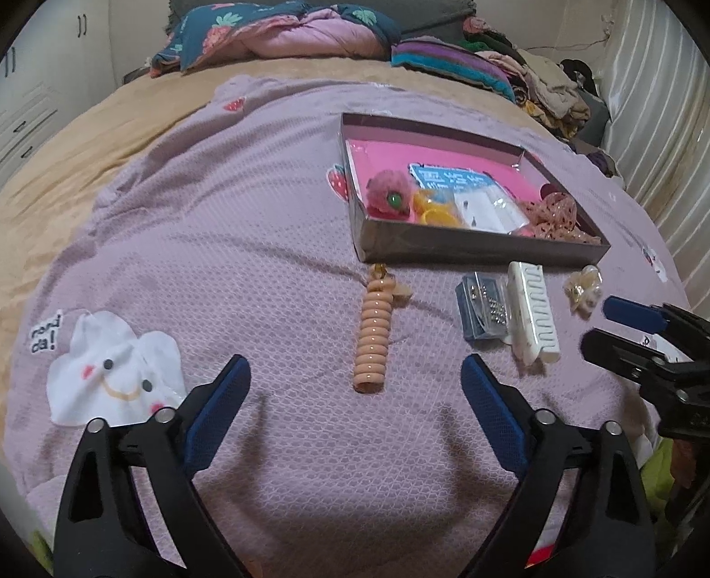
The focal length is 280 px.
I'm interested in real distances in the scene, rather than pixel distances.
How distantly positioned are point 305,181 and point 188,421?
0.758 feet

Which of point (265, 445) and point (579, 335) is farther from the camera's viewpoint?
point (579, 335)

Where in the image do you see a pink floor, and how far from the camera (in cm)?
[426, 154], 33.0 cm

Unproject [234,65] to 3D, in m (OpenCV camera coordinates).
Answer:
(-0.473, -0.875, 0.755)

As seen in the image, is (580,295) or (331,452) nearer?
(331,452)

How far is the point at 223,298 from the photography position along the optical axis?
16.3 cm

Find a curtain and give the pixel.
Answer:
(661, 109)

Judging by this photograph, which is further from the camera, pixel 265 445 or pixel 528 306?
pixel 528 306

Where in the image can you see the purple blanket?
[196,222]

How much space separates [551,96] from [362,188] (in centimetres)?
182.2

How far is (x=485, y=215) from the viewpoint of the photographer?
0.24 metres

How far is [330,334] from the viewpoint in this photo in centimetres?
16.2

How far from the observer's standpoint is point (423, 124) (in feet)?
1.06

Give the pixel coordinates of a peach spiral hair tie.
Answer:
(372, 331)

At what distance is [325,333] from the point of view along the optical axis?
161 millimetres

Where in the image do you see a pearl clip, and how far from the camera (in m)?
(583,290), 0.192 m

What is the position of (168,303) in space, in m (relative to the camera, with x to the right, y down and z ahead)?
(-0.124, 0.010, 0.155)

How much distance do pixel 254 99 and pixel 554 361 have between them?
1.676ft

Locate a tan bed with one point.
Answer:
[83, 131]

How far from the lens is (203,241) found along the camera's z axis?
0.19 m

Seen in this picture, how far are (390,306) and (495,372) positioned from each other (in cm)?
8.3

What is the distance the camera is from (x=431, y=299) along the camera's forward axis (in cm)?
18.6

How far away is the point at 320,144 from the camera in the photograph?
0.29 meters
